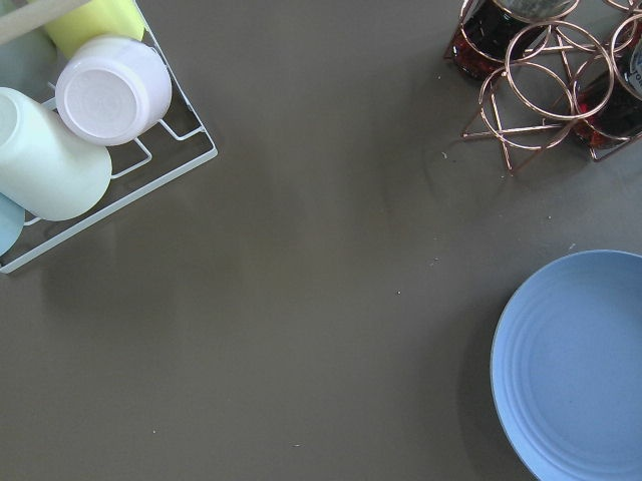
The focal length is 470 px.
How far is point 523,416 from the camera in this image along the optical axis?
40.4 cm

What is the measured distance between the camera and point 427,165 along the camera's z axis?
46.4cm

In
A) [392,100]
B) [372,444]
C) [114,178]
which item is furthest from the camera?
[392,100]

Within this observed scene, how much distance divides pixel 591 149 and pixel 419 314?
24.6 centimetres

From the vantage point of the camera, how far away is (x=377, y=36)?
0.493 metres

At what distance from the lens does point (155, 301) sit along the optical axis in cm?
42.8

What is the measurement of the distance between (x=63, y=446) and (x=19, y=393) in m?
0.062

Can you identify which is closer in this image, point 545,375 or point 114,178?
point 545,375

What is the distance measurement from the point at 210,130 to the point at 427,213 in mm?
230

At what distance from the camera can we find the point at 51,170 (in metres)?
0.312

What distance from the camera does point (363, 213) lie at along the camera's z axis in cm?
45.1

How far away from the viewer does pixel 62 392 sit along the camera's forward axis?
1.341 ft

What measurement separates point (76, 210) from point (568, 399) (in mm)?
439

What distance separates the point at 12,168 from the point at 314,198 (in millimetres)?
247

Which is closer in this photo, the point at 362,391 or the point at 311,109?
the point at 362,391

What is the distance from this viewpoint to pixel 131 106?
306 mm

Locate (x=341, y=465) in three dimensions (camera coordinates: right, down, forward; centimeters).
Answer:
(1.7, 19.2, 40.2)

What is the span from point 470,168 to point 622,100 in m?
0.139

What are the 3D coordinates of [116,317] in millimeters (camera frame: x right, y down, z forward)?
(-186, 67, 424)

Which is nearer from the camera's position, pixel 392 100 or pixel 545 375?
pixel 545 375

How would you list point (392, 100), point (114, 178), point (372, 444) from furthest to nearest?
point (392, 100)
point (114, 178)
point (372, 444)

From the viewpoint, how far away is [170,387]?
1.353ft

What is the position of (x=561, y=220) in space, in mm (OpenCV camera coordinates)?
(234, -22, 456)
